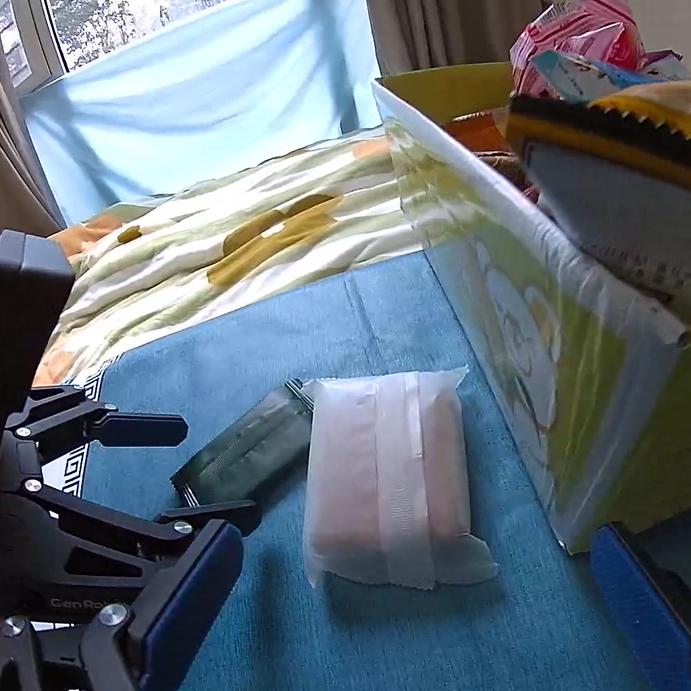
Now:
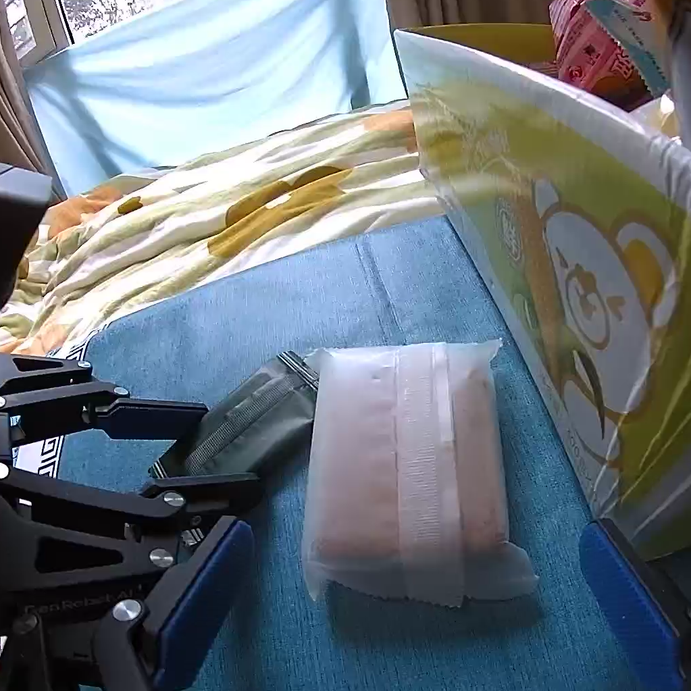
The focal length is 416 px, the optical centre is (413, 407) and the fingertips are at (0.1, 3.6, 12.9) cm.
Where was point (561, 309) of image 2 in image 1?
[503, 344]
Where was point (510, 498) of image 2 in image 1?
[474, 499]
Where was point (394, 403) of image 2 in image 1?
[375, 424]
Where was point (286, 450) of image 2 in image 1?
[291, 462]
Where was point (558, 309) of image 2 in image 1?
[502, 343]
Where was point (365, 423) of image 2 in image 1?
[351, 441]
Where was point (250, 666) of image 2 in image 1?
[261, 647]
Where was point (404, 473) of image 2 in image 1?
[383, 480]
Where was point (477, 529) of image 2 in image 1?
[442, 525]
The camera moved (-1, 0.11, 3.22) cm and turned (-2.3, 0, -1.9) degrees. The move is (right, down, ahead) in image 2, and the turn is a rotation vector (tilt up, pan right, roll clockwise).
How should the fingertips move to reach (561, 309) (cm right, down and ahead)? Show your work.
Match in image 1: (503, 344)
Lens distortion: too large to triangulate
Depth by eye: about 11.6 cm
Right of the camera: about 4.4 cm
Down from the camera: about -2.9 cm
From the fingertips = (right, down, depth) - fingertips = (4.4, -2.9, 11.6) - (0.1, 3.6, 12.9) = (4.3, -6.5, -1.3) cm
Would closing now pinch that exact spot? no
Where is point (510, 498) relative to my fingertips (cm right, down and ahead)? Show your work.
Match in image 1: (474, 499)
Lens distortion: too large to triangulate
Depth by eye: about 15.2 cm
Right of the camera: about 3.7 cm
Down from the camera: about 3.5 cm
From the fingertips = (right, down, depth) - fingertips = (3.7, 3.5, 15.2) - (0.1, 3.6, 12.9) = (3.6, -0.1, 2.3) cm
Would closing now pinch that exact spot? no
